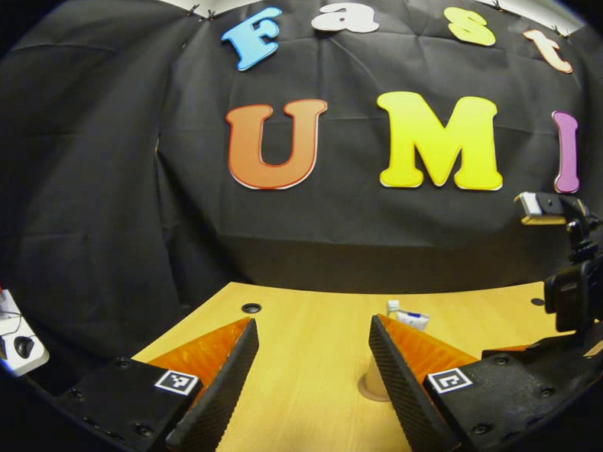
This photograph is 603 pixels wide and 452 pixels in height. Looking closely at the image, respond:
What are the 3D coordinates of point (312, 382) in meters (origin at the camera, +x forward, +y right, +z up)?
(0.304, 0.011, -0.277)

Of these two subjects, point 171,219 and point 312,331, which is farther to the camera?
point 171,219

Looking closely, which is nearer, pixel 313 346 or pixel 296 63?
pixel 313 346

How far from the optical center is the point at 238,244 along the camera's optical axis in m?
0.64

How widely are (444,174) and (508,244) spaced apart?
11.33 inches

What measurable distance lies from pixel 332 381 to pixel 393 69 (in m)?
0.82

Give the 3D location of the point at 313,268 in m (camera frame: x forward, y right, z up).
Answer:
(0.599, 0.030, -0.121)

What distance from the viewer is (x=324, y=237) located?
0.59m

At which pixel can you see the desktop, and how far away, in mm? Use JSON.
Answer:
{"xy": [304, 337], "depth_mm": 419}

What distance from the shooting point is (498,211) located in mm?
469

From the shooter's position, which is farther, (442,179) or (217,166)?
(217,166)

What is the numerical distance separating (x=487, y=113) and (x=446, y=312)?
1.954 feet

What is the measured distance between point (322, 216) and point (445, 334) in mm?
419

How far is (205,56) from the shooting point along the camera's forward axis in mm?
593

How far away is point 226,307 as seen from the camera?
20.59 inches

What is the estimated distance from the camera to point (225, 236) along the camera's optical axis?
2.114 feet

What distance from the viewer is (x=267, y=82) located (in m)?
0.60

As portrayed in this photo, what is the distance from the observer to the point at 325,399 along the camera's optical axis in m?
0.27
